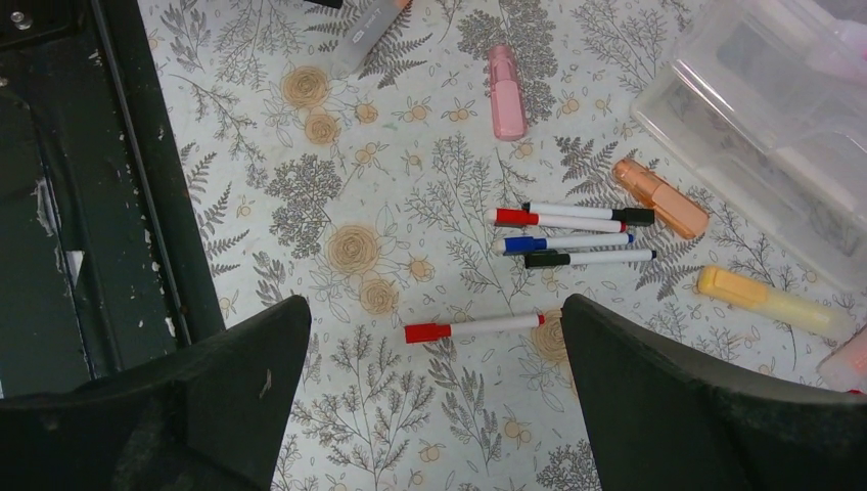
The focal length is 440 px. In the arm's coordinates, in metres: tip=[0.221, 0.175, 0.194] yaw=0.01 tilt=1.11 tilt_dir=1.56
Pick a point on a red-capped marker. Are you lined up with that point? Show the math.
Red-capped marker: at (422, 332)
Spot straight below the gripper: (429, 333)
Gap right in the picture ~ -0.005 m
Gap up in the picture ~ 0.000 m
Picture right, in the arm's axes = (cos(yaw), sin(yaw)) = (cos(0.01), sin(0.01)) = (1.000, 0.010)
Picture up, in the arm's axes = (-sin(yaw), cos(yaw)) = (-0.010, 1.000)
Move = gap right * picture right + gap up * picture up = -0.005 * (1.000, 0.010) + 0.000 * (-0.010, 1.000) = (-0.005, 0.000) m
Goal = tip + move = (0.221, 0.175) + (-0.005, 0.000) = (0.216, 0.175) m
Distance to move = sqrt((-0.005)**2 + 0.000**2) = 0.005 m
Lined up (within 0.02 m)? 0.005 < 0.02, so yes
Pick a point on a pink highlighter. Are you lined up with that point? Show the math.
Pink highlighter: at (507, 102)
Spot straight below the gripper: (429, 333)
Gap right in the picture ~ 0.064 m
Gap up in the picture ~ 0.185 m
Picture right, in the arm's axes = (cos(yaw), sin(yaw)) = (cos(0.01), sin(0.01)) = (1.000, 0.010)
Picture up, in the arm's axes = (-sin(yaw), cos(yaw)) = (-0.010, 1.000)
Move = gap right * picture right + gap up * picture up = 0.064 * (1.000, 0.010) + 0.185 * (-0.010, 1.000) = (0.062, 0.186) m
Goal = tip + move = (0.221, 0.175) + (0.062, 0.186) = (0.283, 0.361) m
Distance to move = sqrt(0.062**2 + 0.186**2) = 0.196 m
Lined up (within 0.02 m)? 0.196 >= 0.02, so no
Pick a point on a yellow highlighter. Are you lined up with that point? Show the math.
Yellow highlighter: at (826, 321)
Spot straight below the gripper: (429, 333)
Gap right in the picture ~ 0.304 m
Gap up in the picture ~ 0.007 m
Picture right, in the arm's axes = (cos(yaw), sin(yaw)) = (cos(0.01), sin(0.01)) = (1.000, 0.010)
Picture up, in the arm's axes = (-sin(yaw), cos(yaw)) = (-0.010, 1.000)
Move = gap right * picture right + gap up * picture up = 0.304 * (1.000, 0.010) + 0.007 * (-0.010, 1.000) = (0.304, 0.010) m
Goal = tip + move = (0.221, 0.175) + (0.304, 0.010) = (0.525, 0.185) m
Distance to move = sqrt(0.304**2 + 0.010**2) = 0.304 m
Lined up (within 0.02 m)? 0.304 >= 0.02, so no
